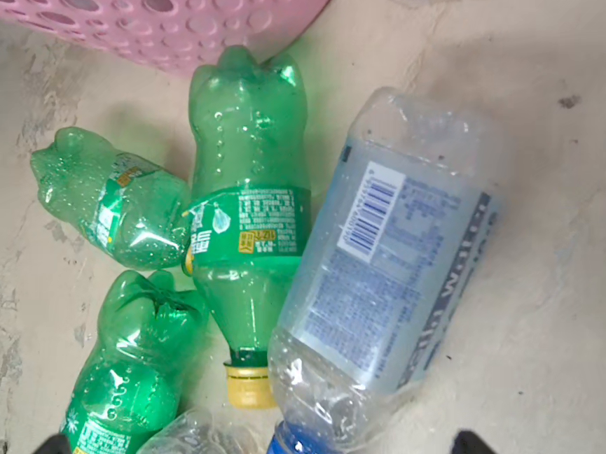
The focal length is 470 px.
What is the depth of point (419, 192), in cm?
16.6
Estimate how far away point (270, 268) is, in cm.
21.3
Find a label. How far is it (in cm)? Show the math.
Position in the image: (246, 222)
Endpoints: (243, 188), (251, 256)
Apparent size = √((251 - 243)² + (256 - 188)²) = 68 px
Physical size ≈ 2.9 cm
Depth = focal length × physical size / apparent size = 470 × 2.9 / 68 = 20.0 cm
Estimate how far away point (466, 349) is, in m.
0.20
